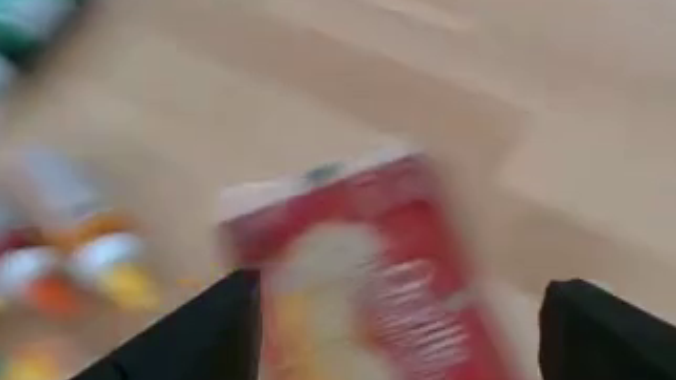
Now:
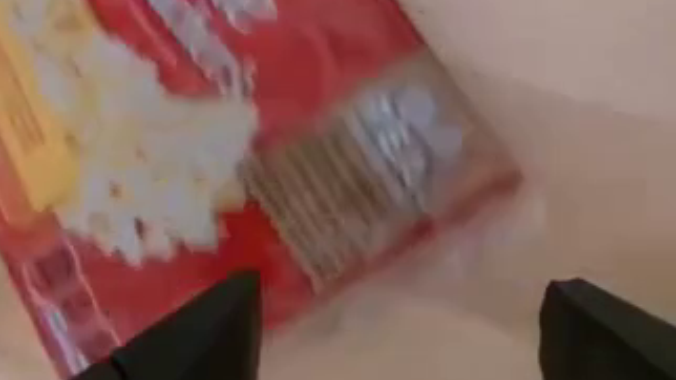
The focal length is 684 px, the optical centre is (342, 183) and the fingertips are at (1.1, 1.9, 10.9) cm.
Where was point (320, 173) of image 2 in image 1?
out of view
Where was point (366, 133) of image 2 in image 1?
out of view
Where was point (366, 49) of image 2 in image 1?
out of view
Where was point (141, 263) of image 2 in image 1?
out of view
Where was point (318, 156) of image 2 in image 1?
out of view
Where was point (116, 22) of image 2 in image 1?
[374, 345]
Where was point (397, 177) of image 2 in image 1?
out of view
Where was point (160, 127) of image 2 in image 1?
out of view
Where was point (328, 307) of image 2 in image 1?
out of view
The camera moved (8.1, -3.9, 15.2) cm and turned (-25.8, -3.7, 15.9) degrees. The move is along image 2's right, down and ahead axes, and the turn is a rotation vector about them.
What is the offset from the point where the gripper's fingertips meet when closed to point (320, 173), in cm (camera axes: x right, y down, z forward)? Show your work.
Match in image 1: out of view, so can't triangulate
Depth by eye ~ 12.7 cm
Right of the camera = (x - centre x) * depth / focal length = (320 - 342) * 12.7 / 684 = -0.4 cm
Down from the camera = (y - centre y) * depth / focal length = (173 - 183) * 12.7 / 684 = -0.2 cm
From the fingertips = (right, down, depth) - fingertips = (-0.4, -0.2, 12.7) - (1.1, 1.9, 10.9) = (-1.5, -2.1, 1.8) cm
Between the fingers? no
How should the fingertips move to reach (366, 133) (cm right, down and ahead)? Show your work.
Match in image 1: out of view, so can't triangulate
Depth by eye ~ 12.5 cm
Right of the camera = (x - centre x) * depth / focal length = (366 - 342) * 12.5 / 684 = 0.4 cm
Down from the camera = (y - centre y) * depth / focal length = (133 - 183) * 12.5 / 684 = -0.9 cm
From the fingertips = (right, down, depth) - fingertips = (0.4, -0.9, 12.5) - (1.1, 1.9, 10.9) = (-0.7, -2.8, 1.6) cm
Between the fingers? no
